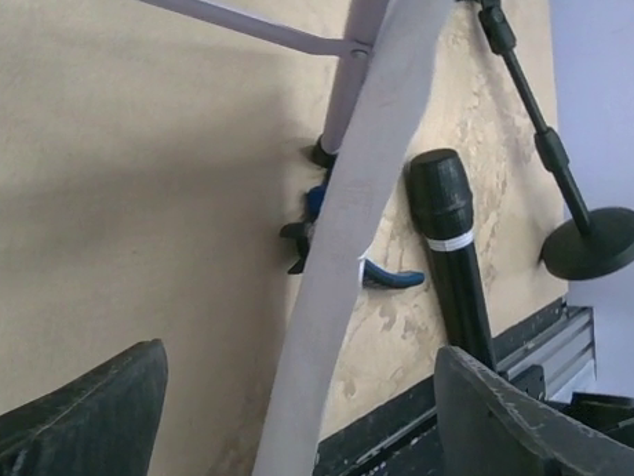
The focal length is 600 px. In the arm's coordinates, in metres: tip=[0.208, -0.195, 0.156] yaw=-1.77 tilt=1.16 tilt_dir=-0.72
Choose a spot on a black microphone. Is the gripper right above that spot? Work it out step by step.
Black microphone: pixel (440, 209)
Going straight down, the gripper lands at: (37, 333)
Gap right in the image ~ 0.271 m
Gap up in the image ~ 0.082 m
Image right, in the arm's axes = (cos(yaw), sin(yaw)) = (cos(-1.77), sin(-1.77)) = (-0.198, -0.980)
Image up, in the arm's axes = (-sin(yaw), cos(yaw)) = (0.980, -0.198)
Move = gap right * image right + gap up * image up = 0.271 * (-0.198, -0.980) + 0.082 * (0.980, -0.198) = (0.027, -0.282) m
Goal = tip + move = (0.208, -0.195) + (0.027, -0.282) = (0.235, -0.477) m
Length of the move = sqrt(0.027**2 + (-0.282)**2) = 0.283 m
Lined up (within 0.02 m)? 0.283 >= 0.02, so no
